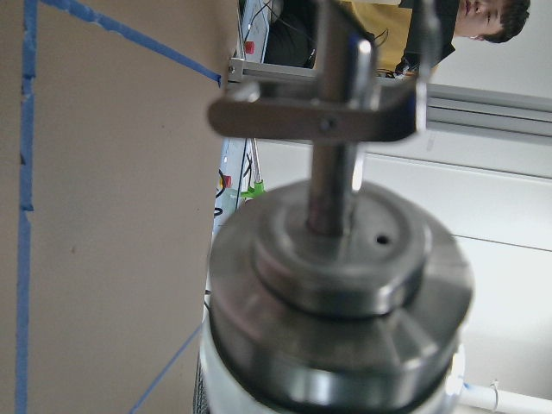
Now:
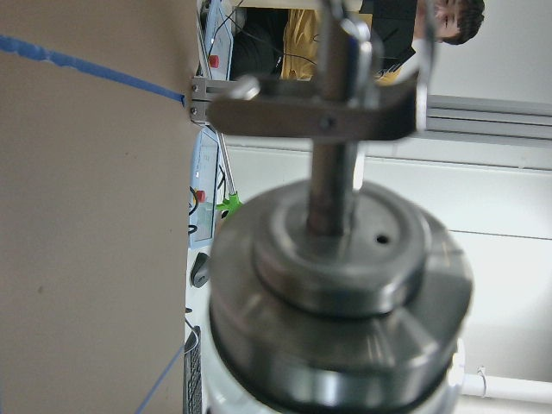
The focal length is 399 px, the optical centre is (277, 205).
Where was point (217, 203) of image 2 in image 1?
[242, 190]
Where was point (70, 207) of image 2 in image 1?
[106, 172]
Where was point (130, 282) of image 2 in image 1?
[156, 255]
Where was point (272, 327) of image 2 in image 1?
moved
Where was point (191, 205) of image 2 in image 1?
[218, 189]
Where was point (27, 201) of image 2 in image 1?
[67, 161]
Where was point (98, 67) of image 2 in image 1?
[142, 36]
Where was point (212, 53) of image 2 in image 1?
[248, 39]
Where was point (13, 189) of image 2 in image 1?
[55, 147]
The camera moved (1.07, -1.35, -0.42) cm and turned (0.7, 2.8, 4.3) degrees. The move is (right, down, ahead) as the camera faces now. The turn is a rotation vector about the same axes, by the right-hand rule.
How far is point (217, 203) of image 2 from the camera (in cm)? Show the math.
Same point in image 1: (242, 190)
Lens distortion: small
With the camera's turn undone = (242, 190) rotated by (-0.7, -2.8, -4.3) degrees = (221, 198)
Shift in y = 198 − 203 = -5 px, too small to triangulate
Estimated depth ≈ 115.2 cm
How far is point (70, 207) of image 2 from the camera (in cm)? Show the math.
Same point in image 1: (106, 172)
Lens distortion: small
With the camera's turn undone = (106, 172) rotated by (-0.7, -2.8, -4.3) degrees = (81, 190)
Shift in y = 190 − 207 = -17 px
Pixels from centre = 190 − 205 = -15 px
Depth = (focal length × move down − pixels from centre × move ahead) / shift = (399 × (-1.35) − (-15) × (-0.42)) / (-17) = (-538.65 − 6.3) / (-17) = -544.95 / (-17) = 32.1 cm
